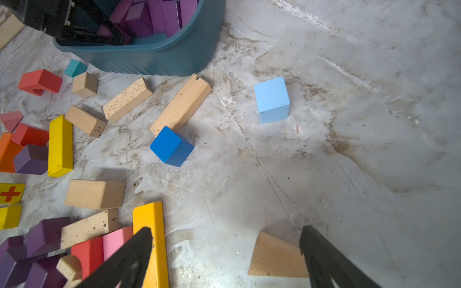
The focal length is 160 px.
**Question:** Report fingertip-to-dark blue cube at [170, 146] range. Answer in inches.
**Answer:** 4.3

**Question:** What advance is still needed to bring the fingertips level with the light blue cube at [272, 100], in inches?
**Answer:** 3.6

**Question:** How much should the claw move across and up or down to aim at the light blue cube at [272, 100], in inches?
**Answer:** 1.7 to the right, then 2.1 up

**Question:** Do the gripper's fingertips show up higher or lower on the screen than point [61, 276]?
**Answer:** higher

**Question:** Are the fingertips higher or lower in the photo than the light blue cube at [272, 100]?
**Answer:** lower

